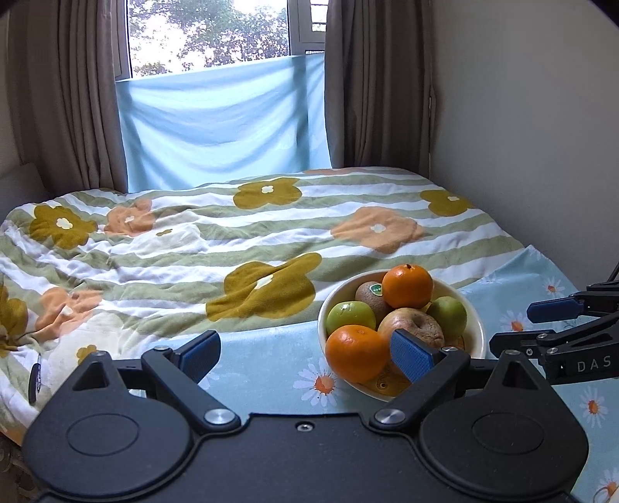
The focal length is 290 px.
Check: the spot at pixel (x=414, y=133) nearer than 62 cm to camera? No
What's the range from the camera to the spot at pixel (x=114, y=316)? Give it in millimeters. About 620 mm
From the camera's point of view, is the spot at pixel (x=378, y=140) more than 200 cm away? No
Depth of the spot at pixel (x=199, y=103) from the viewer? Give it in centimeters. About 124 cm
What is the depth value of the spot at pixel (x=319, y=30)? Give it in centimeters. About 113 cm
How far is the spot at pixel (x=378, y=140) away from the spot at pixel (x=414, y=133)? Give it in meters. About 0.21 m
